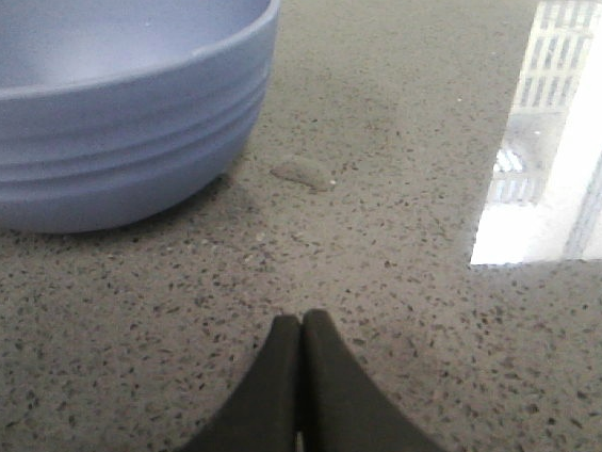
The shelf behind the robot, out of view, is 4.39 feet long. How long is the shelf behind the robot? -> The shelf behind the robot is 4.39 feet long.
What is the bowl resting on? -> A speckled countertop
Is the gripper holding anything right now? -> No, the gripper isn't holding anything.
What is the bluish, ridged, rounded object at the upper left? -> A bowl
Find the distance between the bowl at pixel (110, 105) and the camera. Tell me briefly. -> The camera is 0.13 m from the bowl at pixel (110, 105).
How far back from the lens is the surface at (127, 288)? Tell me briefly. -> I'd say 0.18 m.
Based on this photo, what's the distance between the surface at (507, 276) and the bowl at pixel (110, 105)? Tell me briefly. -> The distance is about 0.14 m.
what is distance of the surface at (507, 276) to the camera
Tell me briefly. -> That's 0.18 m.
